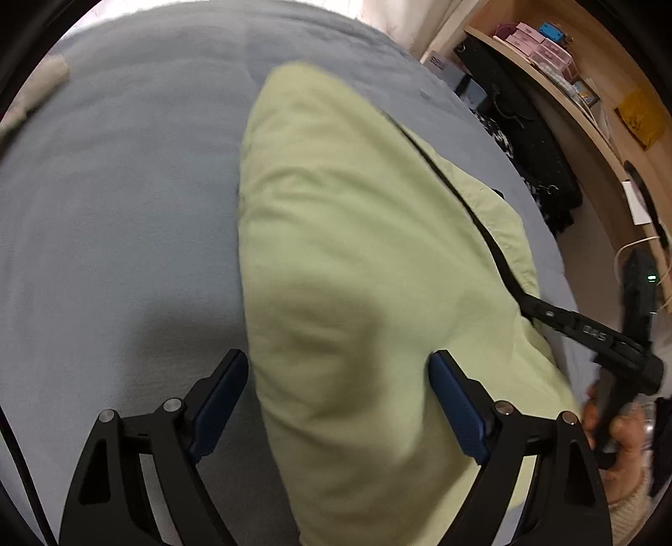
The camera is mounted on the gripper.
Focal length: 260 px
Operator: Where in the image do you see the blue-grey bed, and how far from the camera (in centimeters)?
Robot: (117, 219), 10.4 cm
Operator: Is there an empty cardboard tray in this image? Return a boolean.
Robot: false
